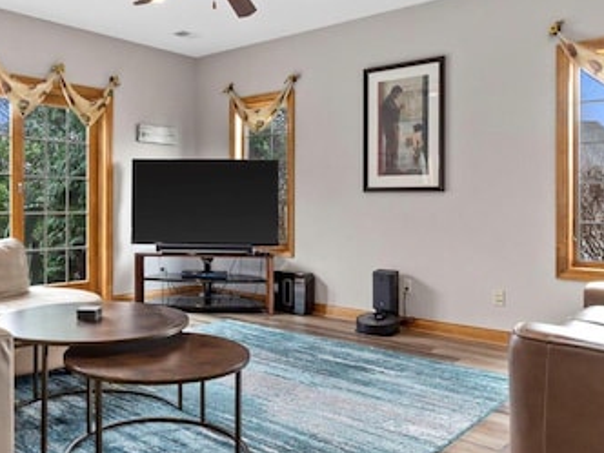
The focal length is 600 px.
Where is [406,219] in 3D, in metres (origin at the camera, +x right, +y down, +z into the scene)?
(0.85, -0.08, 5.30)

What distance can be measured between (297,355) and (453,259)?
5.05ft

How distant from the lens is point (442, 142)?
5083mm

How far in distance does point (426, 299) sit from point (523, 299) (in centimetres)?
74

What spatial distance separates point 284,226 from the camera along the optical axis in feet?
20.0

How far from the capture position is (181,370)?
7.67 ft

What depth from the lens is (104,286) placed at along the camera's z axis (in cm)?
575

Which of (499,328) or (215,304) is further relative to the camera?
(215,304)

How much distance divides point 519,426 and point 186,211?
3770mm

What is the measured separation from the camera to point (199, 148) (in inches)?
265

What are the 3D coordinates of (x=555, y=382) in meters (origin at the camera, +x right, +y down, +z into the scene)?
(0.93, 0.57, 2.50)

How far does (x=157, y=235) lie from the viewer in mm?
5721

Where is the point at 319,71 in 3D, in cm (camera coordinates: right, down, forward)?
(15, -148, 573)

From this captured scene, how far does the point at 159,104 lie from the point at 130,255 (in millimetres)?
1629

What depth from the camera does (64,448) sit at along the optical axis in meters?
2.70

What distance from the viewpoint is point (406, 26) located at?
519 cm

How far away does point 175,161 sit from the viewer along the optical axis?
222 inches

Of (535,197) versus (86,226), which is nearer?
(535,197)

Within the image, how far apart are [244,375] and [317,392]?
0.50 m

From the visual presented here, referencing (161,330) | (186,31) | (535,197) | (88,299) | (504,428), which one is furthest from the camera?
(186,31)

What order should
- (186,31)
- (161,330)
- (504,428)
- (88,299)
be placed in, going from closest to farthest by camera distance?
(161,330) → (504,428) → (88,299) → (186,31)

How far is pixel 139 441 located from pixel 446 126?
346 cm

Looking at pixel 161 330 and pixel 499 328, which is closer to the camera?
pixel 161 330
